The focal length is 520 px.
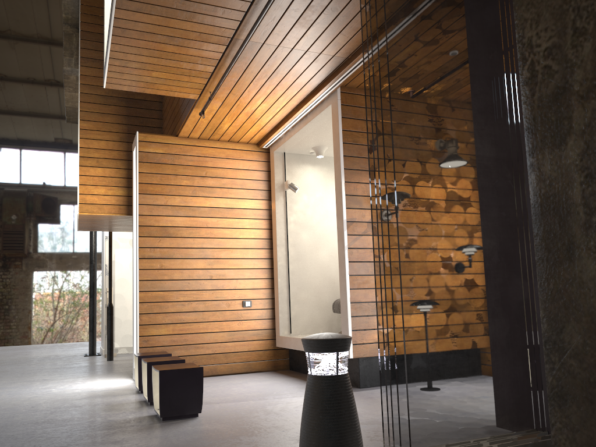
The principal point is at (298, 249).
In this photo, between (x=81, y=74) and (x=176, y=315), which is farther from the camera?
(x=81, y=74)

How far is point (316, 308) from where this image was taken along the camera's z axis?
6919mm

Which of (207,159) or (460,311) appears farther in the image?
(207,159)

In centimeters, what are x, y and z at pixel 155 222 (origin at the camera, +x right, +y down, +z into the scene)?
(-177, -34, 640)

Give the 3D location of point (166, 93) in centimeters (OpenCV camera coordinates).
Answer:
(-135, -160, 529)

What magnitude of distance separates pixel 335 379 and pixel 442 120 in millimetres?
1415

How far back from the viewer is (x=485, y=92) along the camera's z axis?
2730mm

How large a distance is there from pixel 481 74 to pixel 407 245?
1064 millimetres

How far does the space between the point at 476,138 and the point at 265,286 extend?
4.54 meters

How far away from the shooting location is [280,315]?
264 inches

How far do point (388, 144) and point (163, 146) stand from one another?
4.61m

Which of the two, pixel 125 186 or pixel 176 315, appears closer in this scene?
pixel 176 315

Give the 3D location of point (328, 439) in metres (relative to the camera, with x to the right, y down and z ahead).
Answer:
(0.15, 0.94, 2.54)

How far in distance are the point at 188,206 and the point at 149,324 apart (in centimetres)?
156

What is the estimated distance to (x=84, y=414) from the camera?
171 inches

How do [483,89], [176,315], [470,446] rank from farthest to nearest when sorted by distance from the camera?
[176,315] > [483,89] > [470,446]

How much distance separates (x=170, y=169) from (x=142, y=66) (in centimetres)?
197

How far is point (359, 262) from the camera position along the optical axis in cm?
512

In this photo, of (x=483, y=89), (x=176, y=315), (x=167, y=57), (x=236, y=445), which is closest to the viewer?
(x=483, y=89)

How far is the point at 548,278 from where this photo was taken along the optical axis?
2.17 feet

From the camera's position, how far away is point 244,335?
6672mm

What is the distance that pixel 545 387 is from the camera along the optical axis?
2.66 metres

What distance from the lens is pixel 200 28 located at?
4.09 m
